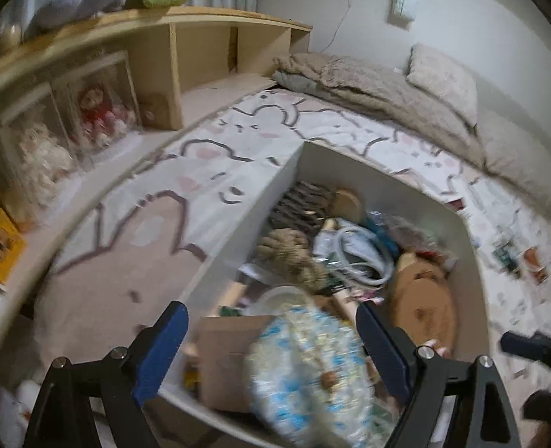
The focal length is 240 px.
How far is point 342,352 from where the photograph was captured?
0.426 ft

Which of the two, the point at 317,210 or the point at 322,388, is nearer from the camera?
the point at 322,388

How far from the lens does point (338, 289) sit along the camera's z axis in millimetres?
218

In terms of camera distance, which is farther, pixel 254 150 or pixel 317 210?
pixel 254 150

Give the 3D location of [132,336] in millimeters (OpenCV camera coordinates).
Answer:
(-151, 117, 195)

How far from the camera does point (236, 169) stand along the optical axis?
0.41 m

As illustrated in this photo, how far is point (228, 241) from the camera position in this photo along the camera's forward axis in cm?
16.5

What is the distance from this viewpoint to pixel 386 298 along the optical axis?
221mm

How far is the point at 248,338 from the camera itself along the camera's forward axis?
0.497 feet

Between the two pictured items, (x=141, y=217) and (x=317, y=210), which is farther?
(x=141, y=217)

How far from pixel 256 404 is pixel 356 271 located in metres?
0.17

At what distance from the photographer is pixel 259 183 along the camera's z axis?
0.39m

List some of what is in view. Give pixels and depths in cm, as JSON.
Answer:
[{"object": "pouch", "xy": [306, 376], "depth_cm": 12.2}]

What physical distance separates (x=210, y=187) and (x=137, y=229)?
0.13 meters

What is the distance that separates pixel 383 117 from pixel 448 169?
317mm

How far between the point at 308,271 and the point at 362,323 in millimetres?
102

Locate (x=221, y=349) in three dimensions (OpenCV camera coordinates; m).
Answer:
(-0.039, 0.089, 0.149)

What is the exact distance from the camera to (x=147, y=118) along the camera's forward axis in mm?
443
